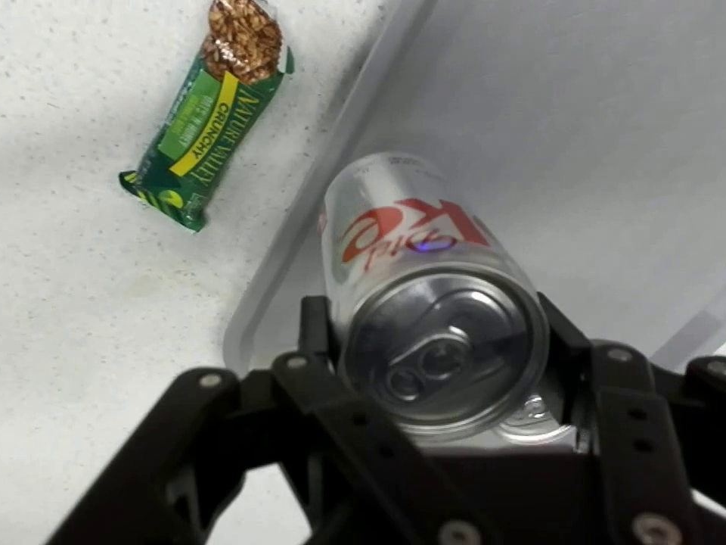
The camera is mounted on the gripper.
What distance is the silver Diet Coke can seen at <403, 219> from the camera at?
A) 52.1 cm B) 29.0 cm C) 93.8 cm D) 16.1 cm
D)
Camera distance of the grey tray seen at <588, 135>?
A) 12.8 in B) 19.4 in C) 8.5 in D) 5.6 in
A)
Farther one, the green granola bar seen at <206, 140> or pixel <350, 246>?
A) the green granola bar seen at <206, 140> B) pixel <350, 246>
A)
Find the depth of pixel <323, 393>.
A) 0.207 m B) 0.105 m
B)
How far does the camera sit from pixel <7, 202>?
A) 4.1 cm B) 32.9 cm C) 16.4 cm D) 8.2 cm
B)
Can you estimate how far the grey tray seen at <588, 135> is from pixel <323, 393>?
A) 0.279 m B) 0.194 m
A)
